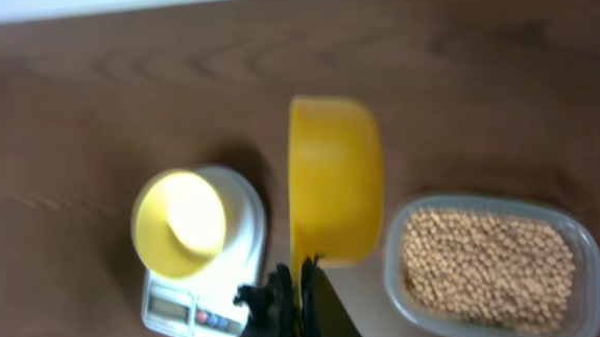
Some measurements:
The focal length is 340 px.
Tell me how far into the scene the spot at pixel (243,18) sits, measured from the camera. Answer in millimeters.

492

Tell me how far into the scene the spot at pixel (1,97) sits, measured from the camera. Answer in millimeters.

624

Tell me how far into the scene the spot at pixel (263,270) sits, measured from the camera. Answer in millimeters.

420

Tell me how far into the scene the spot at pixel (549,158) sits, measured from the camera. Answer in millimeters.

356

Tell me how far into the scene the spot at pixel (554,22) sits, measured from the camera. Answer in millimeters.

379

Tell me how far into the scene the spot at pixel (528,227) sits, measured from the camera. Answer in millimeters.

307

